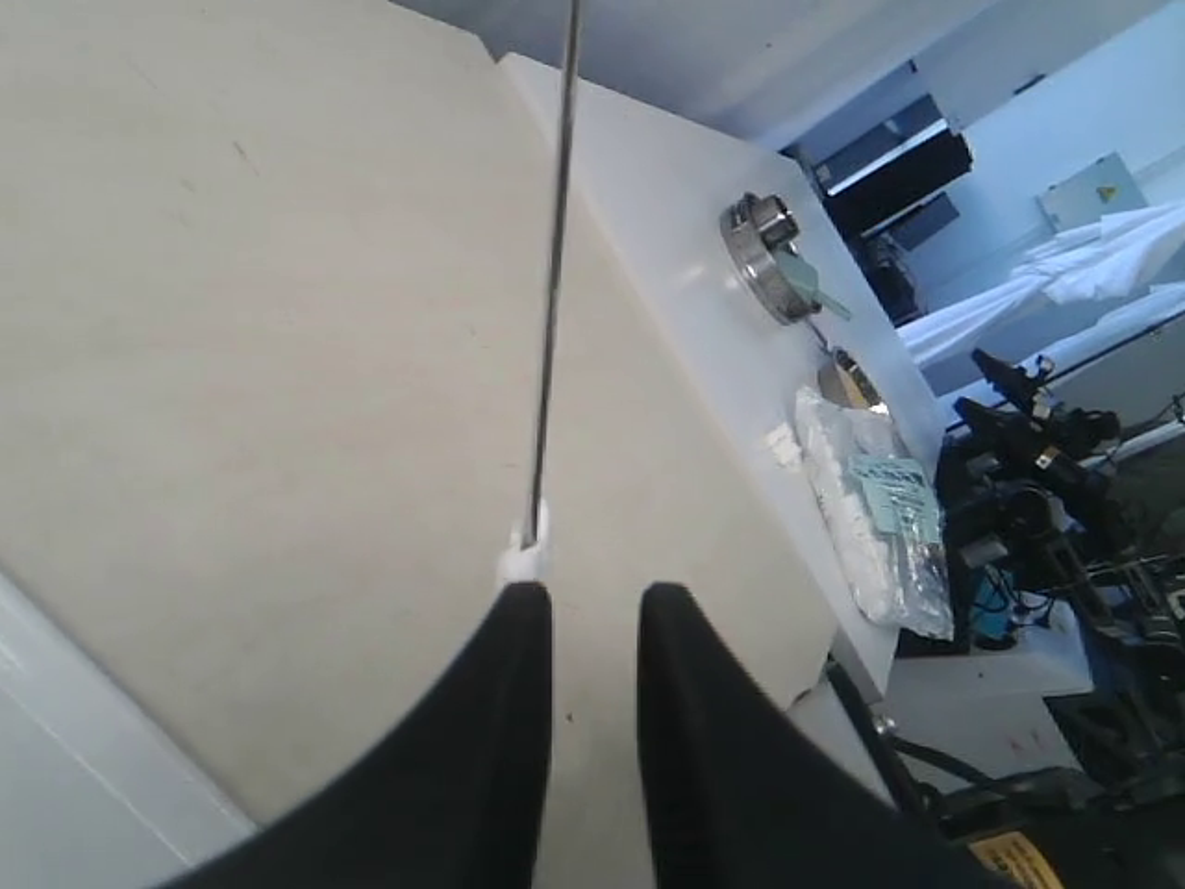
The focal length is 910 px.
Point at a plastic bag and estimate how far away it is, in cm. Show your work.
Position in the image: (874, 491)
Edge pixels: (843, 408), (927, 636)
Span in pixels = √((927 − 843)² + (636 − 408)²) = 243 px
True span ≈ 27.2 cm
Distance = focal length × true span / span in pixels = 910 × 27.2 / 243 = 101.9 cm
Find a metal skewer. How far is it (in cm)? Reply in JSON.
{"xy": [558, 269], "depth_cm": 75.2}
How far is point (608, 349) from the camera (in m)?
0.796
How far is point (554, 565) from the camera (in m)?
0.555
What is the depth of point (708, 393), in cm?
91.5
